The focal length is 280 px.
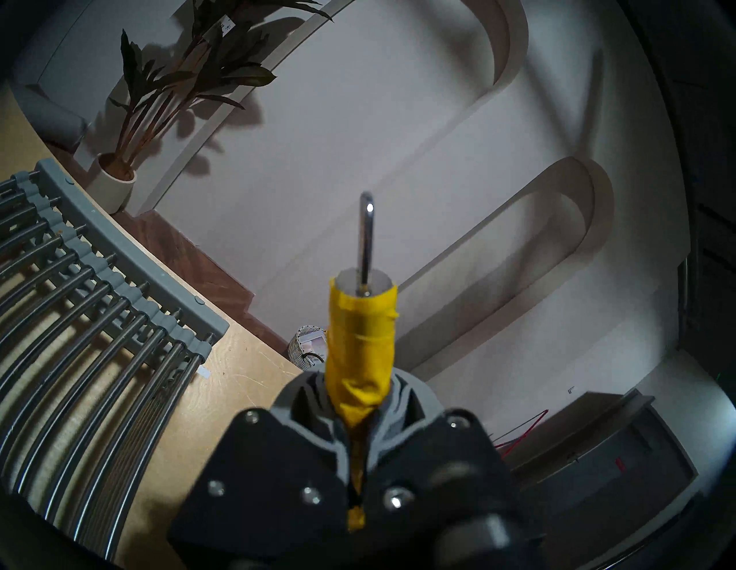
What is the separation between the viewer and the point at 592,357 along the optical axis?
2.482 metres

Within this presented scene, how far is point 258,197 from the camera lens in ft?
5.004

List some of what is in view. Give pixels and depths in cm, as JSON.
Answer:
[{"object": "grey slatted rack", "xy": [99, 298], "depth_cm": 16.1}, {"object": "knife", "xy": [360, 338], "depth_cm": 7.5}]

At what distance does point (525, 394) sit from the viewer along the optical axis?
223.7 centimetres

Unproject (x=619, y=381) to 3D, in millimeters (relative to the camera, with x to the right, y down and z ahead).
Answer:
(3079, 1184, 2783)

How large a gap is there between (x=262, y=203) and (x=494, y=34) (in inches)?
62.02

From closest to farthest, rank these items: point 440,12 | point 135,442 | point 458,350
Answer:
point 135,442 < point 440,12 < point 458,350

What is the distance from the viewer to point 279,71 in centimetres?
125.6

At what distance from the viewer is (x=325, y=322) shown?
5.650 feet

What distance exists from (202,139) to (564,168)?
6.957 ft

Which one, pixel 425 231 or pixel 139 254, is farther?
pixel 425 231

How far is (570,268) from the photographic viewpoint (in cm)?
180.2

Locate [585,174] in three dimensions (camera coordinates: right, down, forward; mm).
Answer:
(1492, -721, 1635)

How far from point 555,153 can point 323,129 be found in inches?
49.86

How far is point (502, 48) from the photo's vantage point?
126.8cm

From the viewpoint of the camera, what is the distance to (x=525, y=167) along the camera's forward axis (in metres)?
1.401

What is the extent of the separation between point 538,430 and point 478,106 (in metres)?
3.406

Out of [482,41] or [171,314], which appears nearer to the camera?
[171,314]
